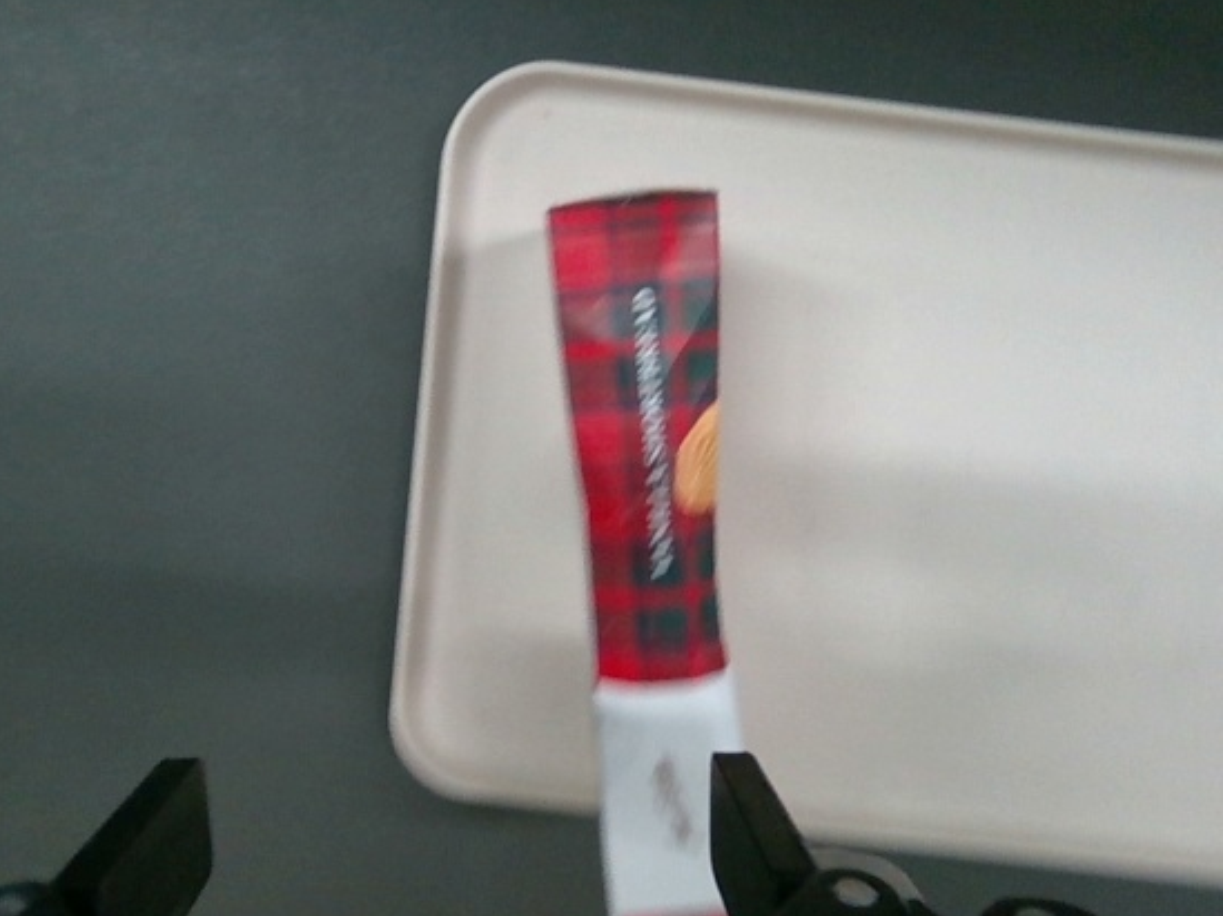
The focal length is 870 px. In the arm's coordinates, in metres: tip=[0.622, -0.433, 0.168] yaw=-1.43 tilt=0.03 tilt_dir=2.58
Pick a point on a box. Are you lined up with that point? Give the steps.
Box: at (651, 451)
Spot straight below the gripper: (490, 541)
Gap right in the image: about 0.044 m
Gap up in the image: about 0.050 m
Image right, in the arm's axes = (cos(yaw), sin(yaw)) = (cos(-1.43), sin(-1.43)) = (0.140, -0.990)
Image up, in the arm's axes = (-sin(yaw), cos(yaw)) = (0.990, 0.140)
Move = gap right * image right + gap up * image up = 0.044 * (0.140, -0.990) + 0.050 * (0.990, 0.140) = (0.056, -0.037) m
Goal = tip + move = (0.622, -0.433) + (0.056, -0.037) = (0.678, -0.470) m
Distance to move = sqrt(0.056^2 + (-0.037)^2) = 0.067 m
Lined up (within 0.02 m)? 0.067 >= 0.02, so no
